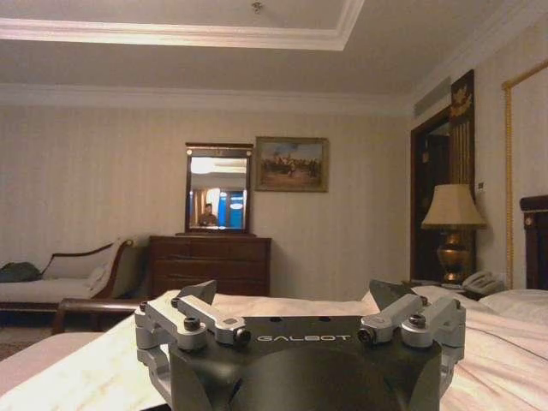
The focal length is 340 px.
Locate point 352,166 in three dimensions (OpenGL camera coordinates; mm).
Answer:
(833, 460, -3648)

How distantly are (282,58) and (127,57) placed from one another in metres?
1.367

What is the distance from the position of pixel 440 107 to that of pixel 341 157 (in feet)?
3.473

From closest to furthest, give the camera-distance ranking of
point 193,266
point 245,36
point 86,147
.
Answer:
1. point 245,36
2. point 193,266
3. point 86,147

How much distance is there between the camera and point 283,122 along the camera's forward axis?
3647 millimetres

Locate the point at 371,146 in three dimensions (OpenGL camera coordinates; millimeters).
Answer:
(1043, 677, -3664)

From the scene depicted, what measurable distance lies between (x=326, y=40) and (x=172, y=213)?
2.222m

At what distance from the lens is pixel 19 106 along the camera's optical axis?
11.602 ft

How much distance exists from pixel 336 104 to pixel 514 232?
2212 mm

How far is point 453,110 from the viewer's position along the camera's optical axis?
2765 mm

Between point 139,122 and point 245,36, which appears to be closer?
point 245,36

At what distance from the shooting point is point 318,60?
2.951 metres

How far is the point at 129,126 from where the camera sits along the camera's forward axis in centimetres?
358.0

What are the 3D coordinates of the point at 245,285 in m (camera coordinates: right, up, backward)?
(-0.276, -0.706, -3.108)

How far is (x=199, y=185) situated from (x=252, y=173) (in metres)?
0.563

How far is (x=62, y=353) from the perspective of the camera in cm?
136.0

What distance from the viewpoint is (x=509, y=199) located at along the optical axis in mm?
2124

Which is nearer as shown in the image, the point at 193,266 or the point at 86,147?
the point at 193,266

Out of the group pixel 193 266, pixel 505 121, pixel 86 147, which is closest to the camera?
pixel 505 121

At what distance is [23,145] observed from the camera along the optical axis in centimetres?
351.6

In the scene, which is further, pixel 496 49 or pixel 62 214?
pixel 62 214

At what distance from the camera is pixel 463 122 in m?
2.632

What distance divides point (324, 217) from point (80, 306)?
2.491 m
